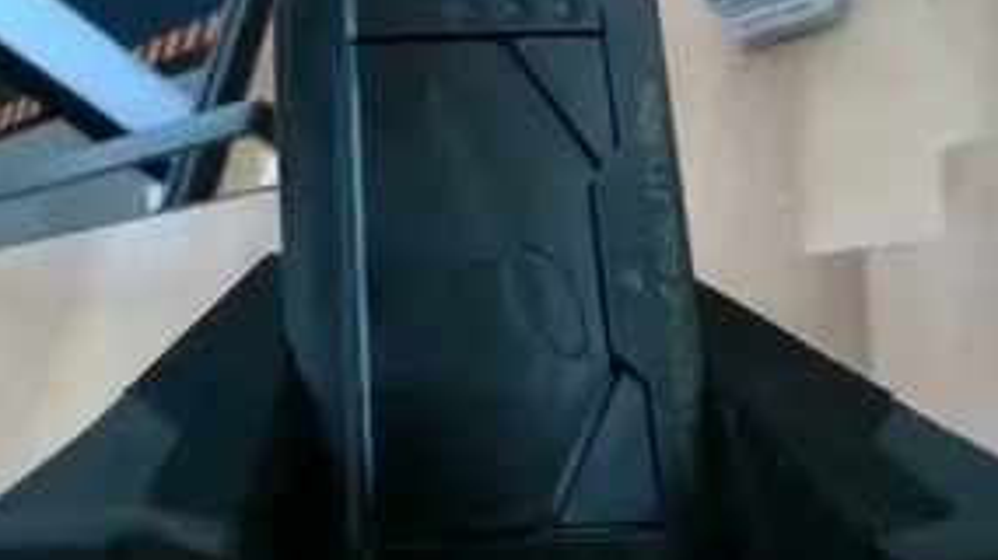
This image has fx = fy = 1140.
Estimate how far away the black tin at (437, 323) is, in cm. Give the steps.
Real size ≈ 3.0 cm
Edge pixels: (289, 334), (698, 306)
Apparent size = sqrt((698 - 289)^2 + (334 - 306)^2) = 410 px
Depth = focal length * real size / apparent size = 1140 * 3.0 / 410 = 8.3 cm
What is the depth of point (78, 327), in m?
0.340
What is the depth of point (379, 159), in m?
0.083
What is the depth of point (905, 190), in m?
0.357
